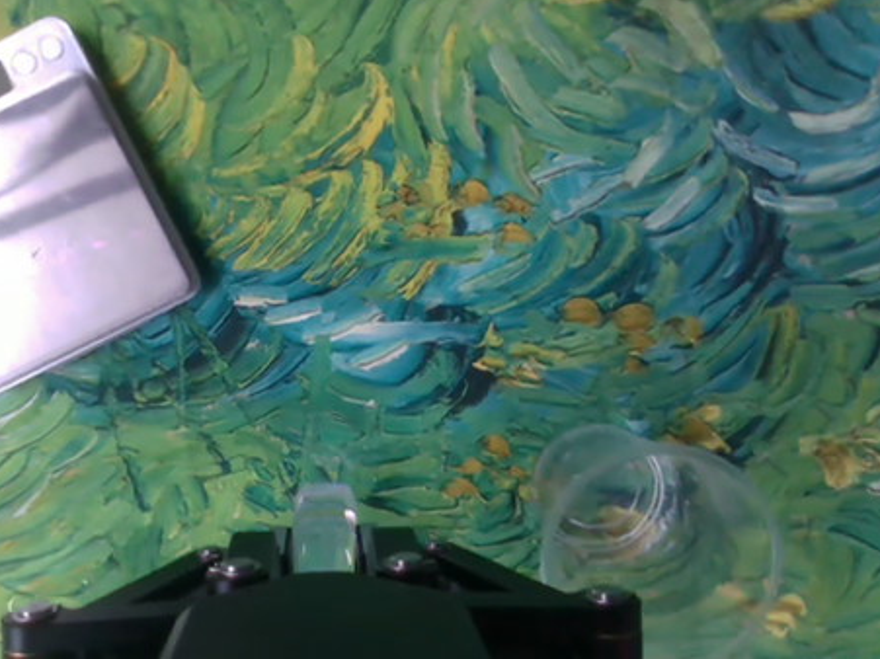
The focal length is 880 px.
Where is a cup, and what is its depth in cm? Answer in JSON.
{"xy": [658, 521], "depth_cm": 36.8}
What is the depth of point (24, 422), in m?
0.379
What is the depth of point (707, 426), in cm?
36.7
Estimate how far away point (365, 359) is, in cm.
37.1
